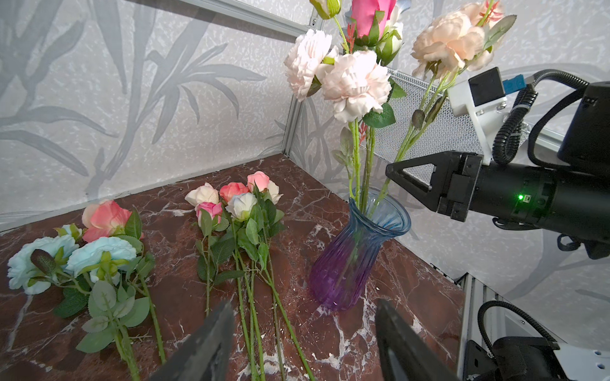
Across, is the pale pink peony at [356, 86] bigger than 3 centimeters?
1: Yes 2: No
1

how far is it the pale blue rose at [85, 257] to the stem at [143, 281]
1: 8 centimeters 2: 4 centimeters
1

